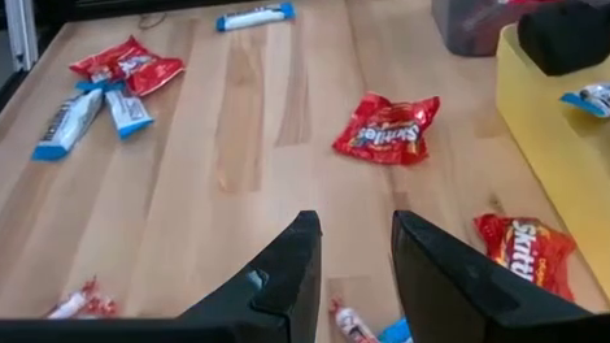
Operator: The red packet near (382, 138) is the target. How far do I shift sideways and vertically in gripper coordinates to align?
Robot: right 3.4 centimetres / down 4.8 centimetres
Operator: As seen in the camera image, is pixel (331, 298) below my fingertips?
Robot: yes
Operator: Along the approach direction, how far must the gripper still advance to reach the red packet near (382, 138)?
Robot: 23.4 centimetres
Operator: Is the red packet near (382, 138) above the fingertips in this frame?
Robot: yes
